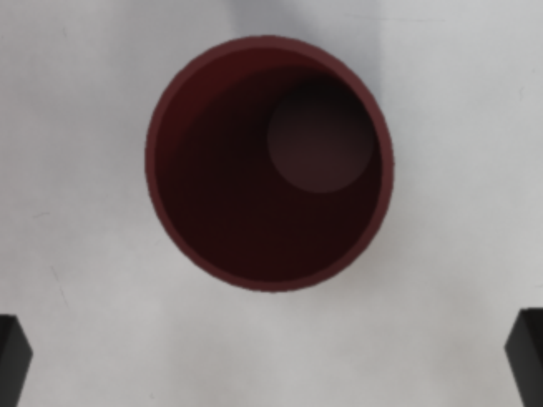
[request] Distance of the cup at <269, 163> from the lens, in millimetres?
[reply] roughly 254 millimetres
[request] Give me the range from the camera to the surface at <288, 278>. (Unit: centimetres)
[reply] roughly 17.6 centimetres
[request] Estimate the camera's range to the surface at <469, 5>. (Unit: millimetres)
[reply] roughly 232 millimetres
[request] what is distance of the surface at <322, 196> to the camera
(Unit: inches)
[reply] roughly 9.8 inches
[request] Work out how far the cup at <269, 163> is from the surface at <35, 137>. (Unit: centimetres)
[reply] roughly 11.3 centimetres
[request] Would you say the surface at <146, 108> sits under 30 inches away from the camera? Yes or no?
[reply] yes
